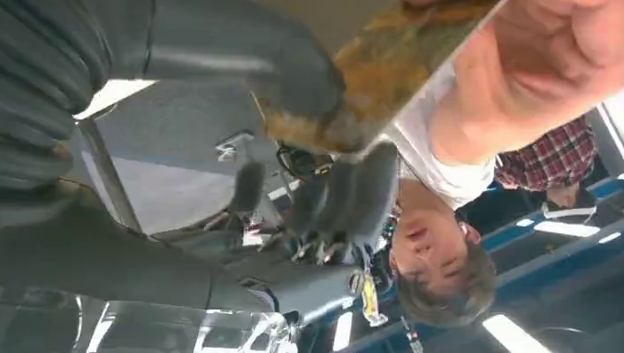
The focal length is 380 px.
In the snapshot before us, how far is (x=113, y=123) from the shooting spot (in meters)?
2.418

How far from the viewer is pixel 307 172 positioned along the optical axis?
2266mm

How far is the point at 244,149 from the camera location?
396.0 cm

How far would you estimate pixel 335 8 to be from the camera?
0.324 m

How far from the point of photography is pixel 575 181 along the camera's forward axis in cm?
207.0

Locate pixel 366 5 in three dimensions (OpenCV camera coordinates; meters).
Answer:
(0.045, -0.141, 0.317)

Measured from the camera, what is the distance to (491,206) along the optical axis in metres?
5.550

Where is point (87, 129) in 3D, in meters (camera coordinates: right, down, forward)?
(-1.093, -0.228, 1.922)

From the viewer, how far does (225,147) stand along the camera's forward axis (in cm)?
372.7

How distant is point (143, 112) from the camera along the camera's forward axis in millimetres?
2466

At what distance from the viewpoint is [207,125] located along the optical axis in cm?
305.9
